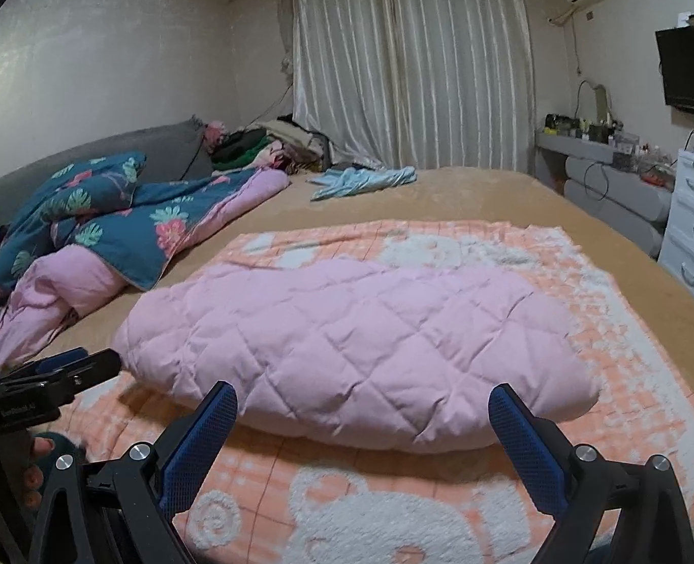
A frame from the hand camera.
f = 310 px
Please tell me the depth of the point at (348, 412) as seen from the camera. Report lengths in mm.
It's about 253 millimetres away.

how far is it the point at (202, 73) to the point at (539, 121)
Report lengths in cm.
Approximately 317.7 centimetres.

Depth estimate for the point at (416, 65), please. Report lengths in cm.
I'd estimate 226.4 centimetres.

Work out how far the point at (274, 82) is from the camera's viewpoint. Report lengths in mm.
2616 millimetres, roughly.

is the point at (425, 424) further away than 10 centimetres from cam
yes

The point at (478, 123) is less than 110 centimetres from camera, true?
no

